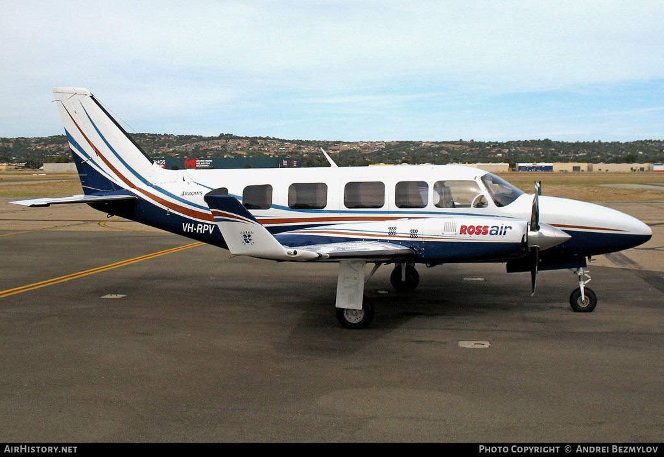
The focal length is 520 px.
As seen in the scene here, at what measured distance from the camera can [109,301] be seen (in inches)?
422

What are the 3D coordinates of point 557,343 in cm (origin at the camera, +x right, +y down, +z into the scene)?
(335, 171, 769)

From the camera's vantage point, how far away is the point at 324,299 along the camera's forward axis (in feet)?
35.3

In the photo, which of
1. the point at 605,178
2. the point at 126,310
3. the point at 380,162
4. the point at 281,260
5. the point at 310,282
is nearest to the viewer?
the point at 281,260

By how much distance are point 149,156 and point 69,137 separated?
1.86 m

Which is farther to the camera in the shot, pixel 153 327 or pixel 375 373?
pixel 153 327

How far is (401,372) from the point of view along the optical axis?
671cm

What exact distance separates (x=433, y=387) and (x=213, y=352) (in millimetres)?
3262

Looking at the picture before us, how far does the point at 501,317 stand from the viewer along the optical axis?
9.16 m

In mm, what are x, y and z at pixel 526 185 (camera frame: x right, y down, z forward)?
(19694, -4406, 52469)

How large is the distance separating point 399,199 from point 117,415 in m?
6.24

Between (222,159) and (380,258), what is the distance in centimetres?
6671

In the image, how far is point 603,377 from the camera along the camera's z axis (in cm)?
638

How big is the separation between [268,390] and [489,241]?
4.31 meters

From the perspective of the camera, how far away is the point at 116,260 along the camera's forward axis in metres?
15.6

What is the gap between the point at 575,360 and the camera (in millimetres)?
6996

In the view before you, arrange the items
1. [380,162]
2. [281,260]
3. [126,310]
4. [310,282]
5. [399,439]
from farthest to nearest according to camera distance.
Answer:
[380,162]
[310,282]
[126,310]
[281,260]
[399,439]

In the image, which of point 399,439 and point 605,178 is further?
point 605,178

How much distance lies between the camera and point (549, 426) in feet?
16.8

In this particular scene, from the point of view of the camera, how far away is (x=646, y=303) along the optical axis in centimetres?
985

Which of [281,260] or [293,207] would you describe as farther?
[293,207]

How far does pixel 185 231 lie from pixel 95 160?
9.50ft

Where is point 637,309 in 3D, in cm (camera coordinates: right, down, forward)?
(559, 148, 945)
